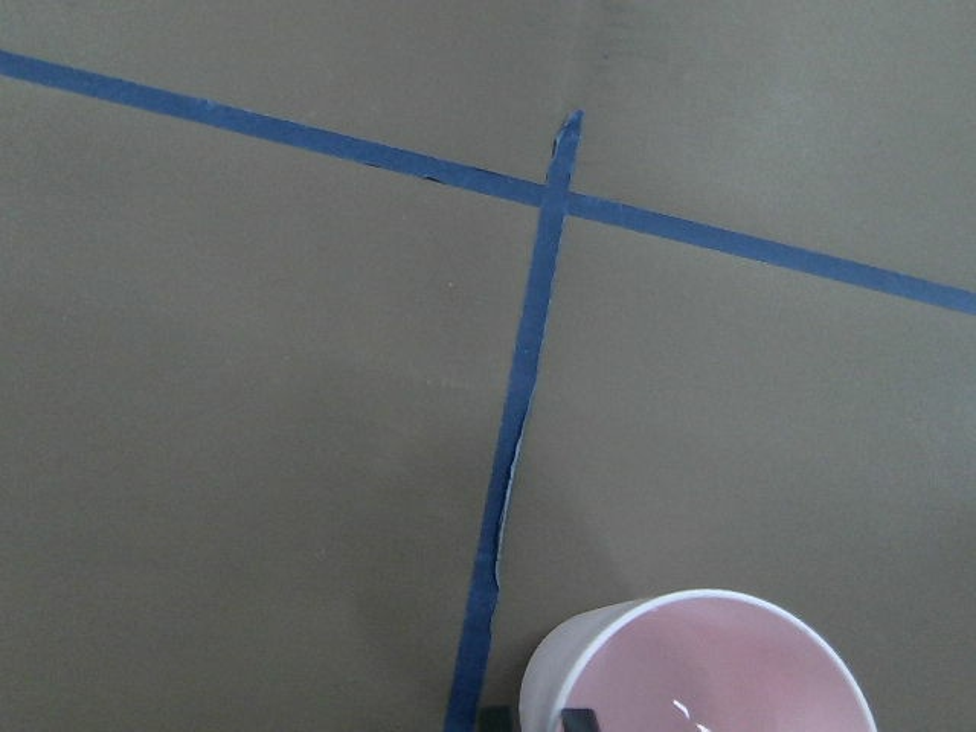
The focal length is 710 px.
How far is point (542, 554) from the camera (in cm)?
24.1
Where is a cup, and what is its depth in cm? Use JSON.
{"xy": [702, 671], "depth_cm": 22.7}
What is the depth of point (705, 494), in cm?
25.4
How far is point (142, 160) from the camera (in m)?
0.256
